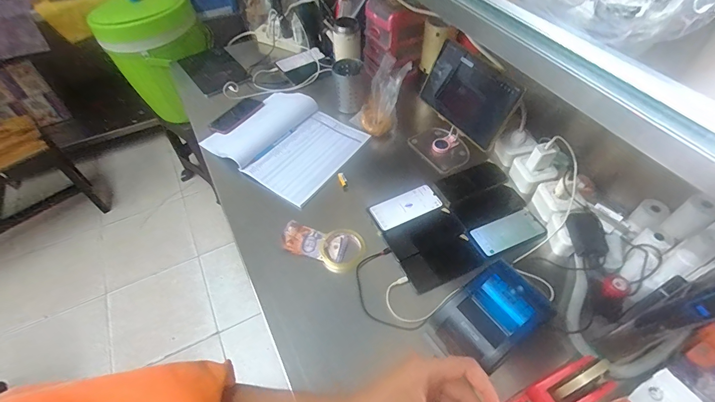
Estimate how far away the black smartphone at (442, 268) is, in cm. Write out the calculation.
Opposite edges: (408, 281), (477, 249)
Real size across the line of sight ≈ 15.7 cm
Apparent size = √((477 - 408)² + (281 - 249)²) = 76 px
Focal length ≈ 360 px
Distance = focal length · real size / apparent size = 360 · 15.7 / 76 = 74.4 cm
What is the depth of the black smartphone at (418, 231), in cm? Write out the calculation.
Opposite edges: (389, 248), (458, 218)
Real size across the line of sight ≈ 16.5 cm
Apparent size = √((458 - 389)² + (248 - 218)²) = 75 px
Distance = focal length · real size / apparent size = 360 · 16.5 / 75 = 79.2 cm
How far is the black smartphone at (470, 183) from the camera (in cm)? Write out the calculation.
Opposite edges: (439, 194), (501, 169)
Real size across the line of sight ≈ 16.5 cm
Apparent size = √((501 - 439)² + (194 - 169)²) = 67 px
Distance = focal length · real size / apparent size = 360 · 16.5 / 67 = 88.7 cm
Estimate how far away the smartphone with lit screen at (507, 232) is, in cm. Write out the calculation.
Opposite edges: (478, 246), (539, 221)
Real size across the line of sight ≈ 14.4 cm
Apparent size = √((539 - 478)² + (246 - 221)²) = 66 px
Distance = focal length · real size / apparent size = 360 · 14.4 / 66 = 78.5 cm
